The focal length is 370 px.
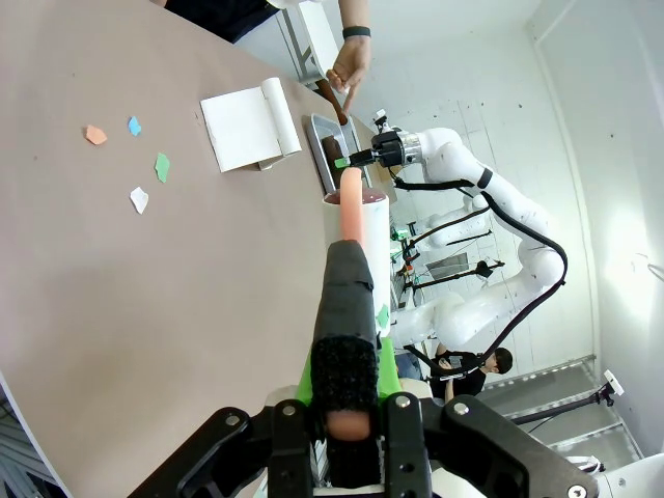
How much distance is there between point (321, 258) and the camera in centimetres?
74.6

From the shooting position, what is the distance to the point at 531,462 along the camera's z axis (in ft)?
0.234

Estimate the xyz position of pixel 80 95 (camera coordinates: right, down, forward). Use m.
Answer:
(-0.227, -0.151, 0.248)

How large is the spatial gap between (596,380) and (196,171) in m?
4.493

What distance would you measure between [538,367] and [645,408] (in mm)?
1719

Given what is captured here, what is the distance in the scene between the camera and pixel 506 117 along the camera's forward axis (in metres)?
3.639

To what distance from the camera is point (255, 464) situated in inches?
3.85

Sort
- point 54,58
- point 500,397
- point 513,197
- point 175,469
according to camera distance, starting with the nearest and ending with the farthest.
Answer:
point 175,469 → point 54,58 → point 513,197 → point 500,397

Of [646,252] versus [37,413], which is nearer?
[37,413]

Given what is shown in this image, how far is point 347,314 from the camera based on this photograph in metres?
0.112

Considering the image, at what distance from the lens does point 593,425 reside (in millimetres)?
2793

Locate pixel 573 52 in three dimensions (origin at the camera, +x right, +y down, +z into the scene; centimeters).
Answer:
(216.6, -200.1, 258.0)

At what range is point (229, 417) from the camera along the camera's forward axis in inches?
3.85

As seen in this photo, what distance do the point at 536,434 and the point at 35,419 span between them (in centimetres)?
399.8

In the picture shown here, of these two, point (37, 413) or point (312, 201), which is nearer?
point (37, 413)

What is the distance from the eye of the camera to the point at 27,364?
174 mm

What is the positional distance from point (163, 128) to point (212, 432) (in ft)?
1.210

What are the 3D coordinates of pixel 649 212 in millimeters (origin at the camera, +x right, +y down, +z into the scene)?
(2326, -421, 2099)

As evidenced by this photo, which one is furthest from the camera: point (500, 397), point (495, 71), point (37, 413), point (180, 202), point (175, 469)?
point (500, 397)

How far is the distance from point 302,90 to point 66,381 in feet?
2.937

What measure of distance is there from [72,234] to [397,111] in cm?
429.8

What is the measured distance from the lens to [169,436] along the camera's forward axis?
27.6cm
